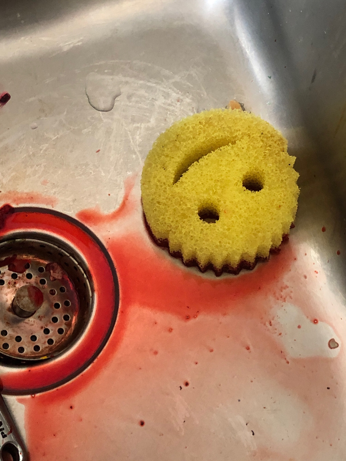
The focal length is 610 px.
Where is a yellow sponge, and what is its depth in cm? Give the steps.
Pixel: (220, 189)
Endpoints: (218, 109), (220, 272)
Apparent size = √((220 - 218)² + (272 - 109)²) = 163 px
Physical size ≈ 10.7 cm
Depth = focal length × physical size / apparent size = 610 × 10.7 / 163 = 40.0 cm
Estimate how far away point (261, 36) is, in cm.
45.7
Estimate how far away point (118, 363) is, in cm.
39.9
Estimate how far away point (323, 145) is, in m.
0.430
